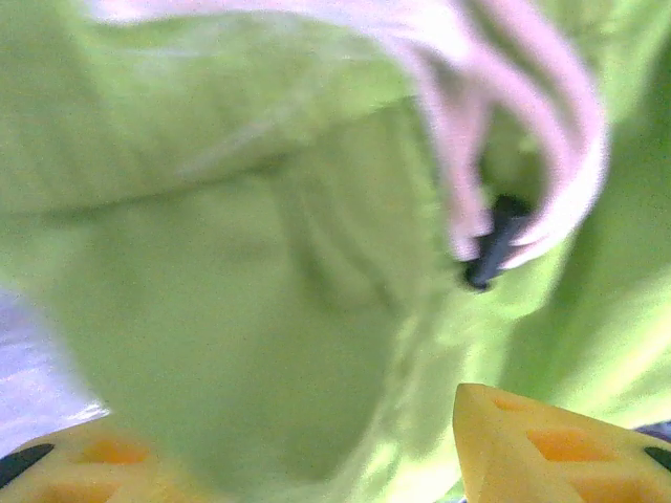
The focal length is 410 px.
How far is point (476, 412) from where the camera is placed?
7.8cm

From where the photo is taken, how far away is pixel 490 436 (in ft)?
0.234

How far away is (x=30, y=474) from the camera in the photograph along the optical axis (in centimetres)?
5.7

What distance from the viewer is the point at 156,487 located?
0.184 feet

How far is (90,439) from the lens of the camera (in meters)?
0.066

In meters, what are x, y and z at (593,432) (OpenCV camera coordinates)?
(0.042, 0.030, 0.067)

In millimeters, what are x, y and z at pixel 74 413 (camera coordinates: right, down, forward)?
(-73, 45, 112)

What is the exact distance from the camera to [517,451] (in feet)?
0.203

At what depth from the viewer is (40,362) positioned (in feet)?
0.344

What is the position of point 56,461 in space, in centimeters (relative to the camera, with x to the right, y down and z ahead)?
(-4.2, 3.1, 5.9)

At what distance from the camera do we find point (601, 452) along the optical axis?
64 millimetres

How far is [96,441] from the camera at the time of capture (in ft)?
0.218
